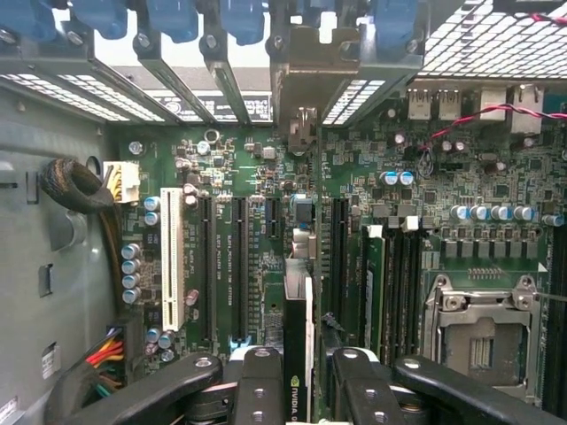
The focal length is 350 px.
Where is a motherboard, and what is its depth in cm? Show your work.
Position in the image: (420, 236)
Edges: (124, 272), (553, 247)
Apparent span = sqrt((553 - 124)**2 + (272 - 247)**2) = 430 px
Actual span ~ 27.1 cm
Distance from the camera = focal length * actual span / apparent span = 350 * 27.1 / 430 = 22.1 cm
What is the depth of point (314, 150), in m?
0.215
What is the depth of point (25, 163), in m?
0.145
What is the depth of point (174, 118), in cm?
19.5
